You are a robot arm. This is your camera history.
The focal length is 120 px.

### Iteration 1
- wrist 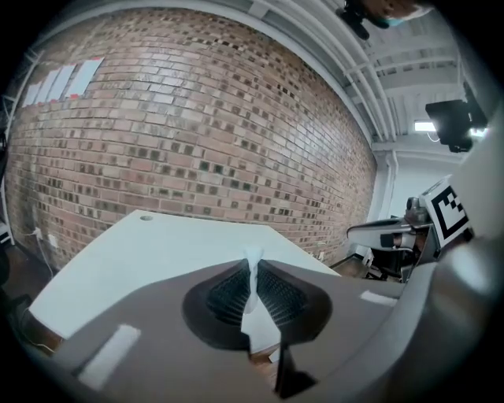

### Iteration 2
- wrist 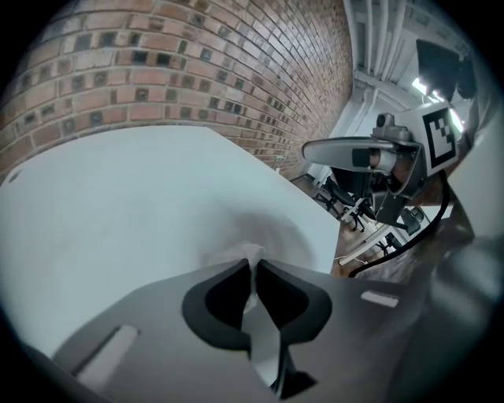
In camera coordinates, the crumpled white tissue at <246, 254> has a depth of 10.4 centimetres.
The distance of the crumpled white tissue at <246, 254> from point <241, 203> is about 8.5 centimetres.
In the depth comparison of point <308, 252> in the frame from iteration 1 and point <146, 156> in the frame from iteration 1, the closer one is point <146, 156> in the frame from iteration 1.
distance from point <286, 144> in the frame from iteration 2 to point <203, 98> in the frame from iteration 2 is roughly 95.0 centimetres
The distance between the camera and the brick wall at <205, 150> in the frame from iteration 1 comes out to 57.4 centimetres.
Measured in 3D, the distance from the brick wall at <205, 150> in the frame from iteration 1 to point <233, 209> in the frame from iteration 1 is 36.8 centimetres.
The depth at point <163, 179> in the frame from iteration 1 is 51.2 centimetres.
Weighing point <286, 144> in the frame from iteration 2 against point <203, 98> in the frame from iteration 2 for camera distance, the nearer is point <203, 98> in the frame from iteration 2.
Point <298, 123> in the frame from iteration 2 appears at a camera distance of 99.8 centimetres.
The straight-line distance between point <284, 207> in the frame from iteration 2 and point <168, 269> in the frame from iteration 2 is 18.6 centimetres.
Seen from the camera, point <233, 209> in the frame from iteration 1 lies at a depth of 70.5 centimetres.
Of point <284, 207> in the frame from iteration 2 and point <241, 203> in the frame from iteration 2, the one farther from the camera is point <284, 207> in the frame from iteration 2.
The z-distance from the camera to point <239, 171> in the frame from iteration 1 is 67.6 centimetres.
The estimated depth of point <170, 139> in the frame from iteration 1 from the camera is 48.6 centimetres.
